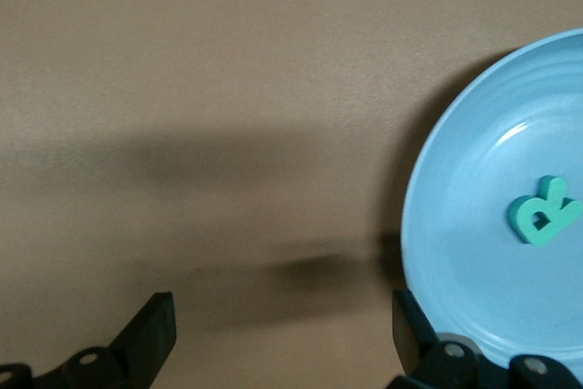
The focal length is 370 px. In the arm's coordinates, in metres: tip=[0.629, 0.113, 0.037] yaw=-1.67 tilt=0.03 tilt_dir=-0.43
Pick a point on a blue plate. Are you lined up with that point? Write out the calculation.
Blue plate: at (532, 120)
Spot straight below the gripper: (287, 262)
Gap right in the image ≈ 0.130 m
Gap up in the image ≈ 0.076 m
Image right, in the arm's axes = (cos(yaw), sin(yaw)) = (cos(-1.67), sin(-1.67)) = (-0.099, -0.995)
Image up, in the arm's axes = (-sin(yaw), cos(yaw)) = (0.995, -0.099)
Move = gap right × image right + gap up × image up = 0.130 × (-0.099, -0.995) + 0.076 × (0.995, -0.099) = (0.063, -0.137) m
Target = tip + move = (0.629, 0.113) + (0.063, -0.137) = (0.692, -0.024) m
Distance to move = √(0.063² + (-0.137)²) = 0.151 m
Lined up (within 0.02 m)? 0.151 ≥ 0.02, so no
